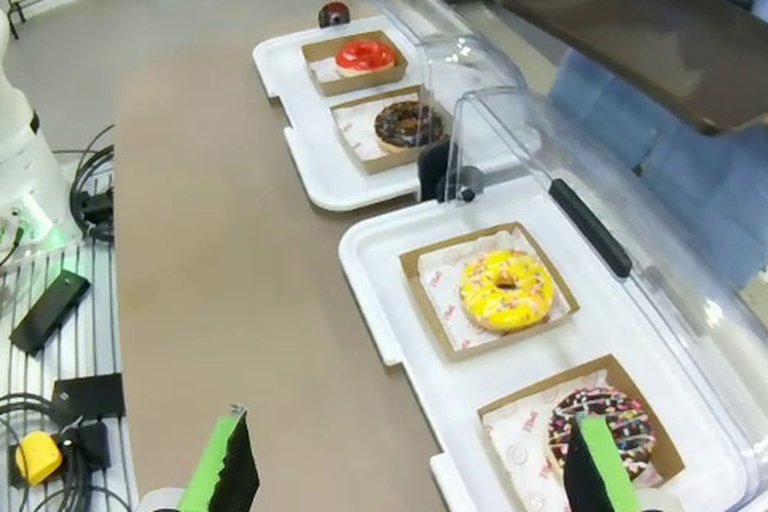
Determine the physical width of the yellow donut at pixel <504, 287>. about 9.0 centimeters
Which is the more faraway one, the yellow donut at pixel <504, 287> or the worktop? the worktop
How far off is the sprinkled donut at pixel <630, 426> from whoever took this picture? about 43.8 centimeters
